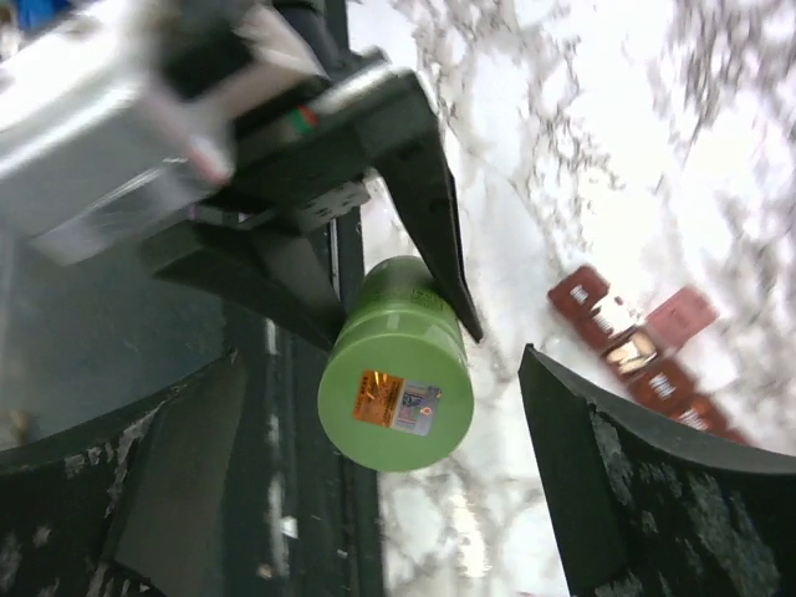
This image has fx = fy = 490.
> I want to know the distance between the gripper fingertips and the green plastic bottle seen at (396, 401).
about 13 millimetres
